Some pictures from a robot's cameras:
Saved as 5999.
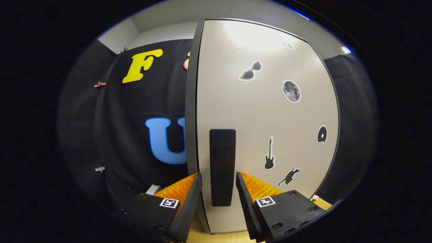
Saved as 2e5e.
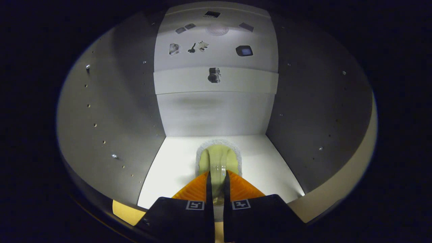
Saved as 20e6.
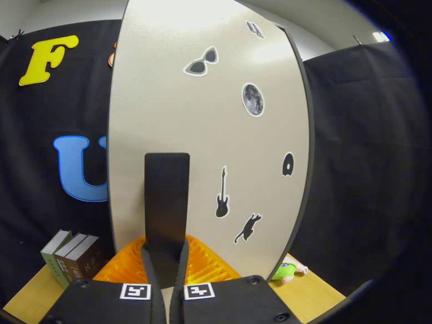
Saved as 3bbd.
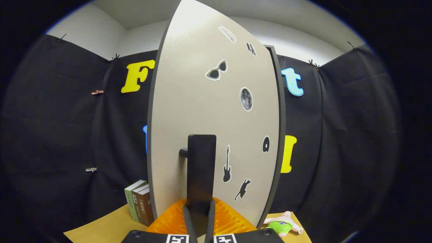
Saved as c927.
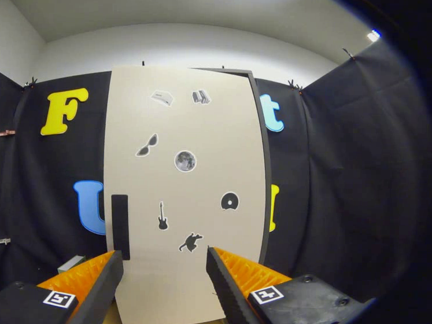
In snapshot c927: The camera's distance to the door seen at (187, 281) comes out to 0.324 metres.
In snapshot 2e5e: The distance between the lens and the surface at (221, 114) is 0.316 metres.
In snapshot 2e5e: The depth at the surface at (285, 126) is 0.255 metres.
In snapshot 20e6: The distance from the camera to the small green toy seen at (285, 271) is 0.540 metres.
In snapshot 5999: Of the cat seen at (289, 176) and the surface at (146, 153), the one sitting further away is the surface at (146, 153).
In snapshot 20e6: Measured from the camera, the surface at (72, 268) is 0.281 metres away.
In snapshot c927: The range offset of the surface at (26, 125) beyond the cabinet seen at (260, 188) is 0.203 metres.
